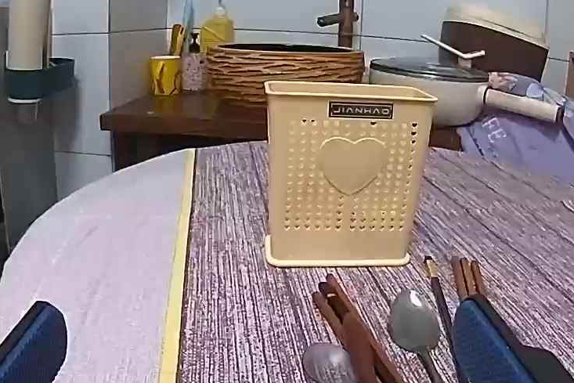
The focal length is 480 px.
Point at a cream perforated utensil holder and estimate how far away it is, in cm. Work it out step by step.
Pixel: (348, 173)
Opposite edges: (270, 173), (422, 174)
Size in the image = sqrt((422 - 270)^2 + (174 - 173)^2) = 152 px
Actual size: about 13.2 cm
Distance from the camera = focal length * actual size / size in the image = 480 * 13.2 / 152 = 41.7 cm
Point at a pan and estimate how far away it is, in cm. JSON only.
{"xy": [458, 102], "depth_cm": 95.4}
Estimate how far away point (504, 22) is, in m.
1.108
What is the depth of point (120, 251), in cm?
43.6
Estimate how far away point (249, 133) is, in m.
1.019
